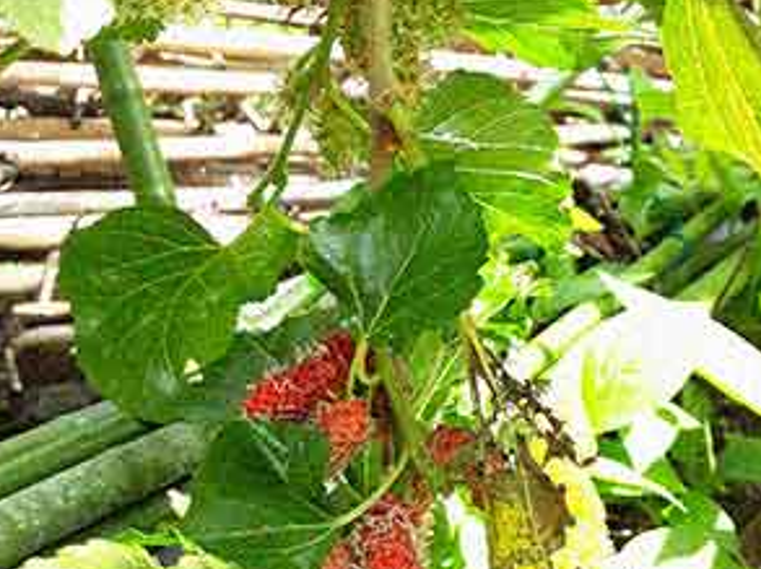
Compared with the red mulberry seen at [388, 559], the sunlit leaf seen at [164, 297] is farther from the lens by 9.0 cm.
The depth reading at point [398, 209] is 48.2 cm.
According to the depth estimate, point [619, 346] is 71.6 cm from the camera.
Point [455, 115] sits 54.9 cm from the camera.
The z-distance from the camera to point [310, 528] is 48.2 cm.
